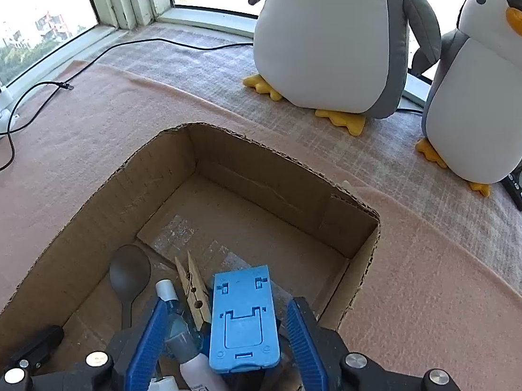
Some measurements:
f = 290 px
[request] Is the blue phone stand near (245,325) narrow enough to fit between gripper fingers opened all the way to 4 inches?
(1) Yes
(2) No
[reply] 1
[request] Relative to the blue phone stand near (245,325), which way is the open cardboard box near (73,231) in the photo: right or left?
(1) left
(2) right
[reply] 1
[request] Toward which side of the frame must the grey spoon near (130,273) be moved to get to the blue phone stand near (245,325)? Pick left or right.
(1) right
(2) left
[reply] 1
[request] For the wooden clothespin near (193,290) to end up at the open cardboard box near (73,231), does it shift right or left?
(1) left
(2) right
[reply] 1
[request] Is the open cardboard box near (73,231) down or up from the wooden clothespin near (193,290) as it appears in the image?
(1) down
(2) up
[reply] 2
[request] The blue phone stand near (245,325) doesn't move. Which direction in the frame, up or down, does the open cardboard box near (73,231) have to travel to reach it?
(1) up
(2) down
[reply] 2
